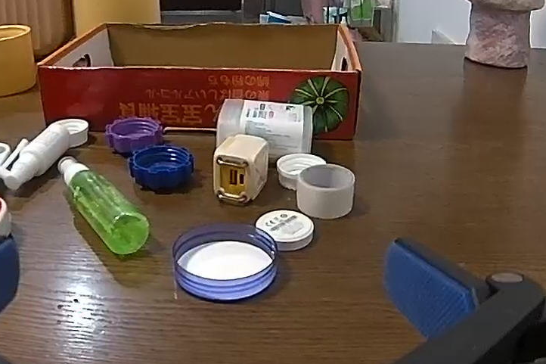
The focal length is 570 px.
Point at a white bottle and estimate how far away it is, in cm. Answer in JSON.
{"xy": [271, 127], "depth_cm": 48.7}
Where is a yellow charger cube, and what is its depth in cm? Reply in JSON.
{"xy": [238, 172], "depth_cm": 43.5}
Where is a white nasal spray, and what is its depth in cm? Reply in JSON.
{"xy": [44, 154], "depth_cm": 48.8}
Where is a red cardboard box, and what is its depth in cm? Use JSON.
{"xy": [195, 93], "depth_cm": 55.1}
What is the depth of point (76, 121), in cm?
57.1
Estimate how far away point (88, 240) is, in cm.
39.6
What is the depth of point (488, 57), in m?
0.790
